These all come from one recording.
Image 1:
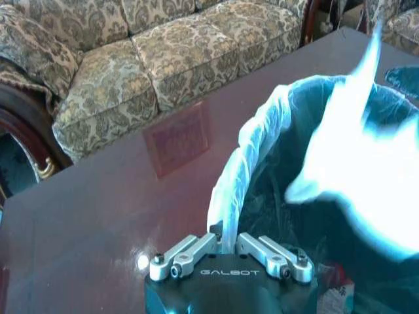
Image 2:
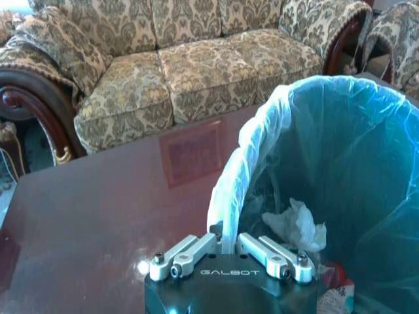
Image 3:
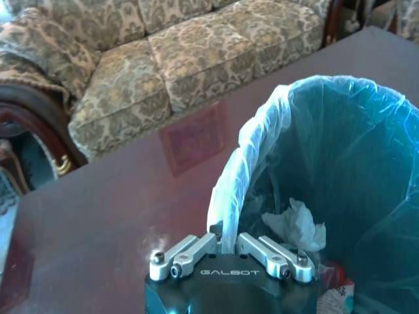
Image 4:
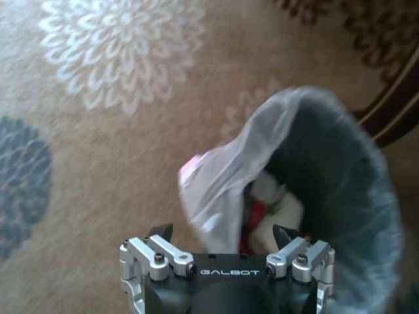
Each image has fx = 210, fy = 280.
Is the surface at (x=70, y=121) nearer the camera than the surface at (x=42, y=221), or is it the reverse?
the surface at (x=42, y=221)

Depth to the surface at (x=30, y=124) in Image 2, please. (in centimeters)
about 113 cm

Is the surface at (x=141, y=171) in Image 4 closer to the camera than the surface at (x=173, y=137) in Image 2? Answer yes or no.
yes

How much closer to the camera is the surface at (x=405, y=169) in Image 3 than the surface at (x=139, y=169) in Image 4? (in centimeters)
32 cm

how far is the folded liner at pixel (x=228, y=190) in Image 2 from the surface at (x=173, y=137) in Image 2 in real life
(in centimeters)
about 70 cm

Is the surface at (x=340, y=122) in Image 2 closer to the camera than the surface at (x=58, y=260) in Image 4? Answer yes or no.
yes

